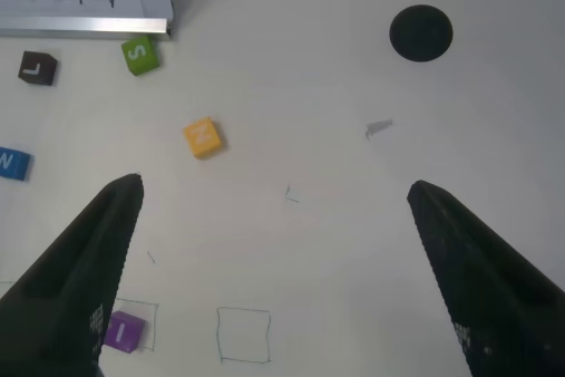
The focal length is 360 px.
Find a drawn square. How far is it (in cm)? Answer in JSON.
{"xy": [243, 324], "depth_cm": 33.8}
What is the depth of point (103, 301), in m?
0.096
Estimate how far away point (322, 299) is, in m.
0.334
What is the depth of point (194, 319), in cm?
34.3
